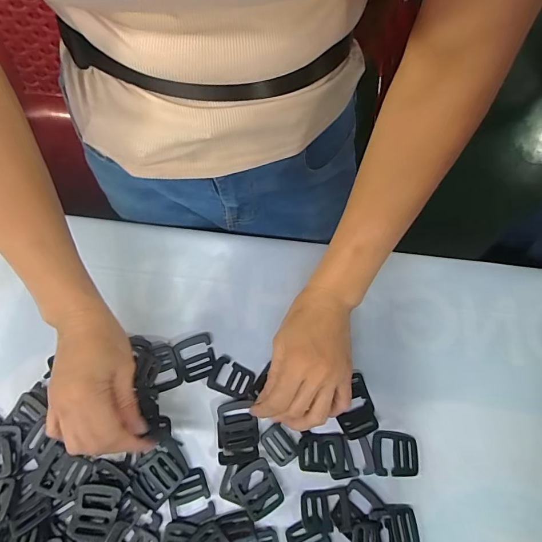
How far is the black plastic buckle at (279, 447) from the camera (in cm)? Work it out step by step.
Opposite edges: (266, 429), (293, 460)
Actual size: about 3.9 cm
Size in pixels = sqrt((293 - 266)^2 + (460 - 429)^2) = 41 px
Focal length: about 380 px
Depth = focal length * actual size / size in pixels = 380 * 3.9 / 41 = 36.1 cm
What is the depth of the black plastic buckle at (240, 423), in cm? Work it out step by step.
Opposite edges: (238, 400), (238, 452)
Actual size: about 5.0 cm
Size in pixels = 452 - 400 = 52 px
Depth = focal length * actual size / size in pixels = 380 * 5.0 / 52 = 36.5 cm
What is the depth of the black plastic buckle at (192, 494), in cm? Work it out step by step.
Opposite edges: (197, 467), (197, 522)
Actual size: about 5.0 cm
Size in pixels = 522 - 467 = 55 px
Depth = focal length * actual size / size in pixels = 380 * 5.0 / 55 = 34.5 cm
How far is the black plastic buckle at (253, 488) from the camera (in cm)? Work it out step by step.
Opposite edges: (244, 466), (269, 513)
Actual size: about 4.9 cm
Size in pixels = sqrt((269 - 244)^2 + (513 - 466)^2) = 53 px
Depth = focal length * actual size / size in pixels = 380 * 4.9 / 53 = 35.1 cm
